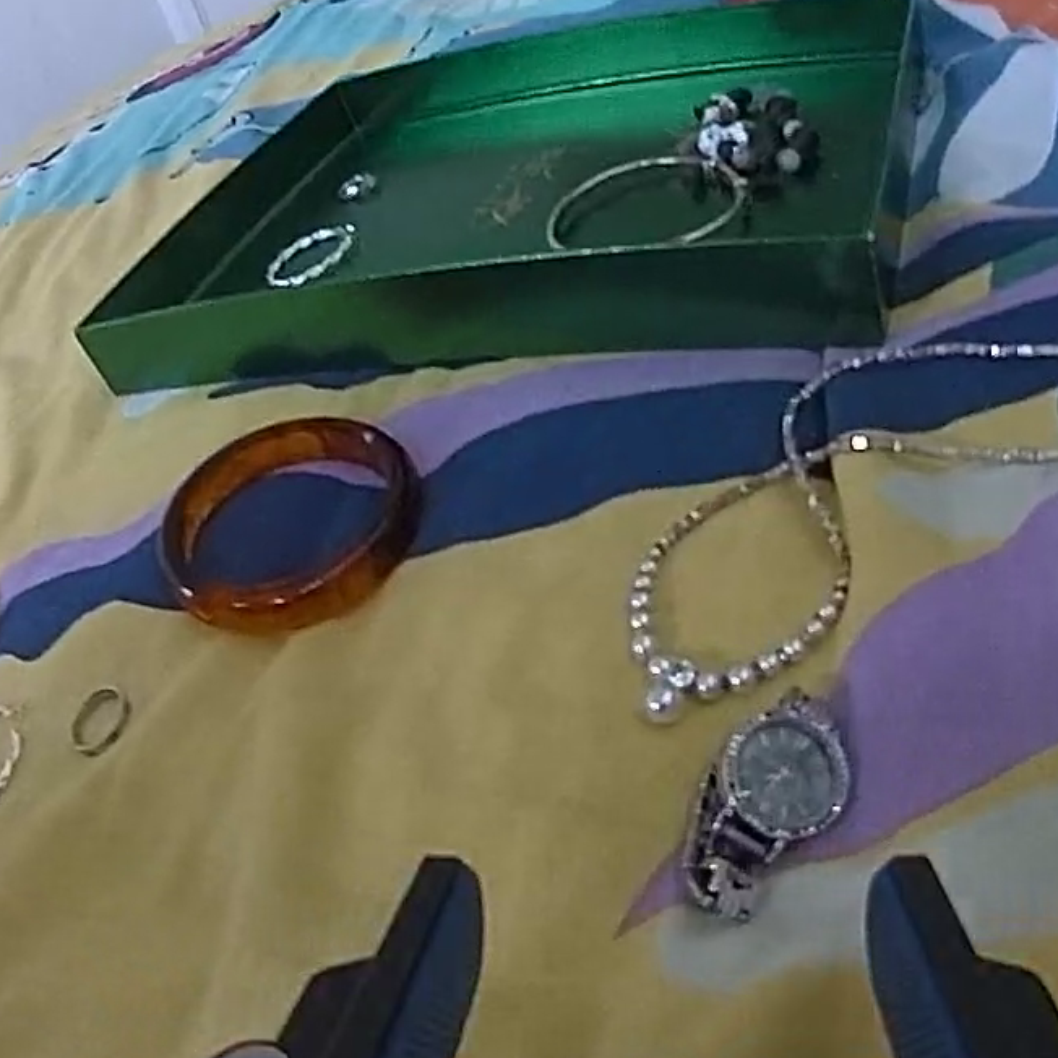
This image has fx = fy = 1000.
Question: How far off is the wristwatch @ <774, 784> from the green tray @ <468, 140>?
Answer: 36.5 centimetres

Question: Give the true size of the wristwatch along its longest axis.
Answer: 4.0 centimetres

